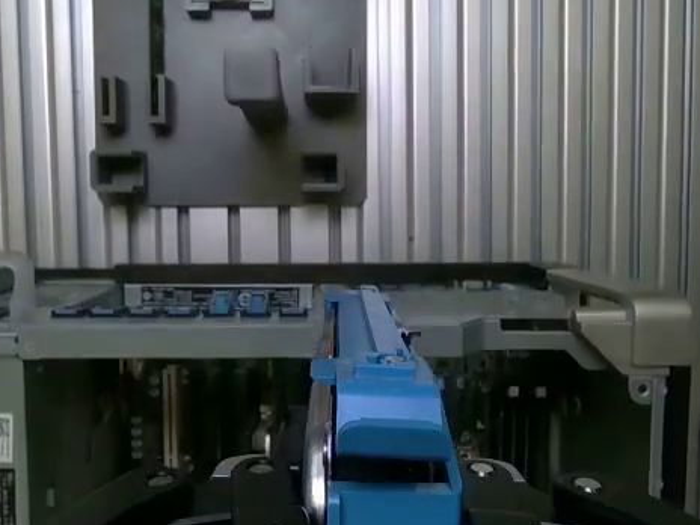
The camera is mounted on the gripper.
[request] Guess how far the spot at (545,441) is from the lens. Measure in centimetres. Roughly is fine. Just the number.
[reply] 47
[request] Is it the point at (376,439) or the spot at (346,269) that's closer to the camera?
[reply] point at (376,439)
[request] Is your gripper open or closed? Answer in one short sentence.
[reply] It appears to be closed around a blue plastic part.
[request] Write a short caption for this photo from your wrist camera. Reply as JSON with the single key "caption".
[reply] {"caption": "A blue plastic part held over an open computer chassis, with a dark grey fixture on a ribbed metal surface behind it"}
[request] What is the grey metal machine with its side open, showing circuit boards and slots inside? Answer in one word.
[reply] Computer
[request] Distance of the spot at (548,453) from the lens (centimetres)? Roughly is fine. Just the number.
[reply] 47
